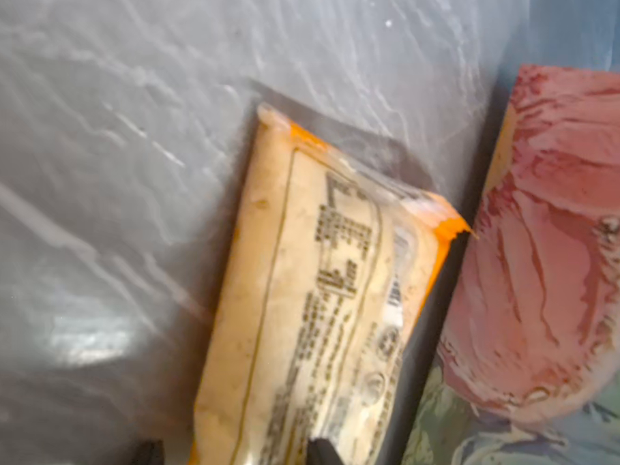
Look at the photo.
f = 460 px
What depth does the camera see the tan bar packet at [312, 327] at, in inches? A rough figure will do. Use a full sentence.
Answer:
Along the camera's viewing axis, the tan bar packet at [312, 327] is 4 inches out.
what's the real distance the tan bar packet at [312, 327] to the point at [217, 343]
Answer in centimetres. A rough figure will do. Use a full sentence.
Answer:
The actual distance between the tan bar packet at [312, 327] and the point at [217, 343] is close to 2 centimetres.
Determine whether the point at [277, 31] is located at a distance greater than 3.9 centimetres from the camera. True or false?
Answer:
true
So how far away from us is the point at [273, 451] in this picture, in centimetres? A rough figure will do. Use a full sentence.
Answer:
From where the picture was taken, the point at [273, 451] is about 9 centimetres away.
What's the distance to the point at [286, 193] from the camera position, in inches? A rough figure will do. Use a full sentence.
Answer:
The point at [286, 193] has a depth from the camera of 3 inches.
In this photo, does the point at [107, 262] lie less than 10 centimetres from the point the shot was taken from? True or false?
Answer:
true
